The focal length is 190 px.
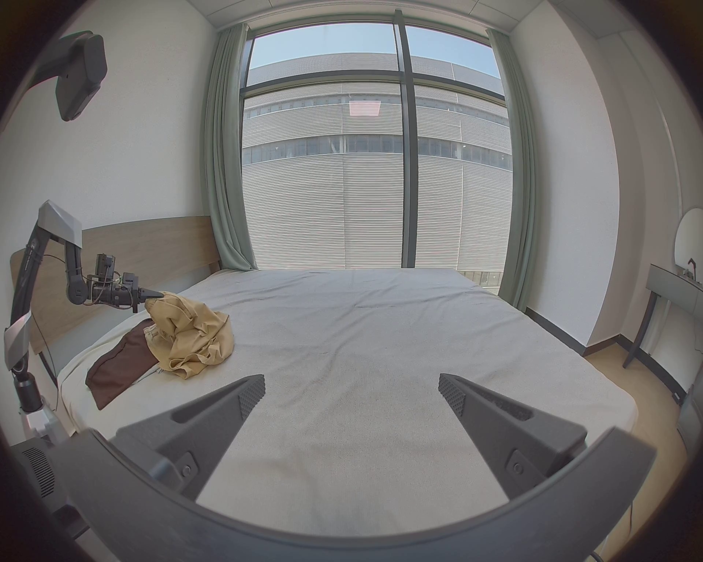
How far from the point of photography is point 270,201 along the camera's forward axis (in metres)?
1.424

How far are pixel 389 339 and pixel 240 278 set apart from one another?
112.9 centimetres

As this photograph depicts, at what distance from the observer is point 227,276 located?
4.118ft

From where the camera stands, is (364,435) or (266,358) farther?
(266,358)

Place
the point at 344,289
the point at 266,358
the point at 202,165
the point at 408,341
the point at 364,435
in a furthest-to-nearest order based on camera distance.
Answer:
the point at 202,165, the point at 344,289, the point at 408,341, the point at 266,358, the point at 364,435

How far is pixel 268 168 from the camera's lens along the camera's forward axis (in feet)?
4.425

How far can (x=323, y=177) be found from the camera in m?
1.392

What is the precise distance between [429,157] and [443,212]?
1.478ft

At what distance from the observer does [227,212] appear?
1.277 meters

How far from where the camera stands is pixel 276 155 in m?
1.321

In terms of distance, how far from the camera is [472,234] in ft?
4.624

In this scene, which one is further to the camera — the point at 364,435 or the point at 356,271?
the point at 356,271

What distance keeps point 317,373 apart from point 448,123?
1.914m

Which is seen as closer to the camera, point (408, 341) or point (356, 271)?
point (408, 341)

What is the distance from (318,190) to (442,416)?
1.561 metres

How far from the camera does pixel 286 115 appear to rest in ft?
4.013

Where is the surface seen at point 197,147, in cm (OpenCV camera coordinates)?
(-126.3, -110.3, 108.2)

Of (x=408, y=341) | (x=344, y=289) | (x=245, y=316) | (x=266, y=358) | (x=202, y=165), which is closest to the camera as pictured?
(x=266, y=358)

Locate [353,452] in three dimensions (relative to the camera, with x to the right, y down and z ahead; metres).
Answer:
(0.005, 0.295, 0.258)

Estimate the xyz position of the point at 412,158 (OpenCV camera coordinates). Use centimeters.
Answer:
(45.9, -91.3, 122.1)

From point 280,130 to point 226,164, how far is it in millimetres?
527

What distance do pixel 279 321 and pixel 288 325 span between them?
49mm

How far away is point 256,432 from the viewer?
0.927ft
